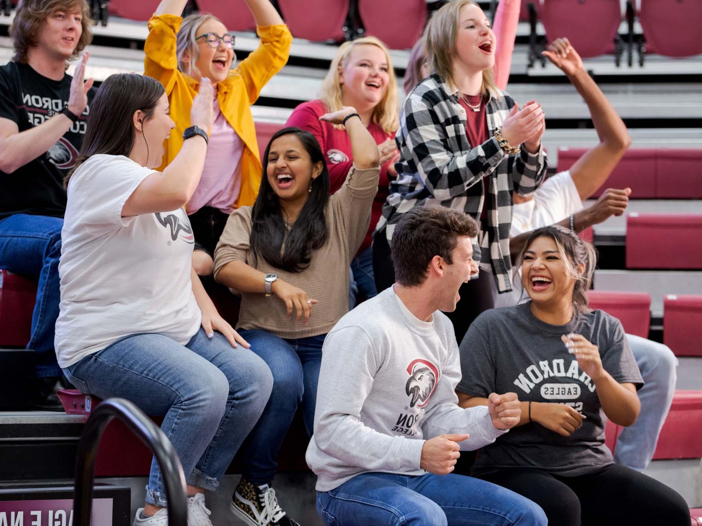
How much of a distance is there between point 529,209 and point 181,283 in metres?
1.90

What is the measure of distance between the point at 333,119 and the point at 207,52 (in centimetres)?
60

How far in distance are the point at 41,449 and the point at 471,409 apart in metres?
1.08

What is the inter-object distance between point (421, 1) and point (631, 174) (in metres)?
2.11

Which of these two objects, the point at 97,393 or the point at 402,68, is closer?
the point at 97,393

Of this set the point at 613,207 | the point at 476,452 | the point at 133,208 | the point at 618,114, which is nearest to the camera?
the point at 133,208

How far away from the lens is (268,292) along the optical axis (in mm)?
4410

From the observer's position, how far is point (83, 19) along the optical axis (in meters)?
5.20

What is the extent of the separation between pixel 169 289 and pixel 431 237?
0.64m

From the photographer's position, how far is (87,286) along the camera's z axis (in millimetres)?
3706

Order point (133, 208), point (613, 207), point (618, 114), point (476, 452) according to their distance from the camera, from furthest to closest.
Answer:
point (618, 114), point (613, 207), point (476, 452), point (133, 208)

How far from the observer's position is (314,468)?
11.6ft

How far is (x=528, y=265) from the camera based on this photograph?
4.30 meters

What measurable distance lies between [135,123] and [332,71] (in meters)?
2.12

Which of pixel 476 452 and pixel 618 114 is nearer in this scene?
pixel 476 452

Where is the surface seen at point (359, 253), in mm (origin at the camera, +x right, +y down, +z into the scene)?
(26, -32, 5367)

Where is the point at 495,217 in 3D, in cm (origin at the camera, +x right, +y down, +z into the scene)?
(41, -13, 459)

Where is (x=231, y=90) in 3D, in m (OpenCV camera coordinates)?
(-0.40, -0.58, 5.54)

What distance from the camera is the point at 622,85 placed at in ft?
34.6

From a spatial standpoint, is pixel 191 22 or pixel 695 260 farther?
pixel 695 260

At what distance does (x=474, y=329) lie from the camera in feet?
13.7

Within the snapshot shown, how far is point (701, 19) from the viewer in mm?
9997

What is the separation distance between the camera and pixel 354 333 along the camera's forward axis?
348 cm
